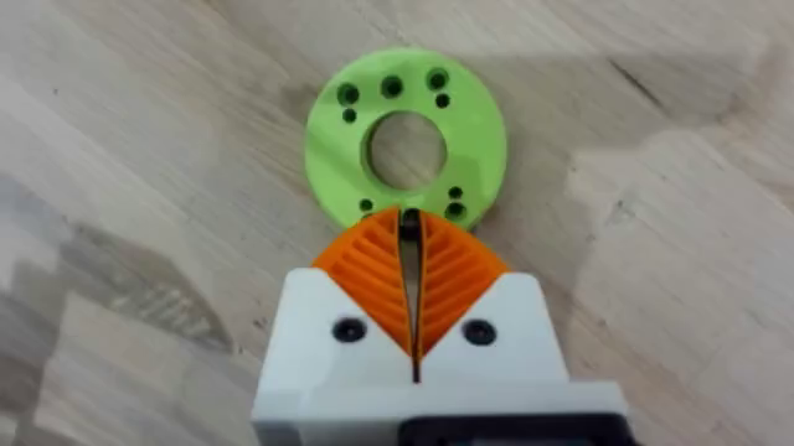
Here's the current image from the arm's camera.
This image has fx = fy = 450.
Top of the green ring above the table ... 2.0cm.
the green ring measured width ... 8.6cm.
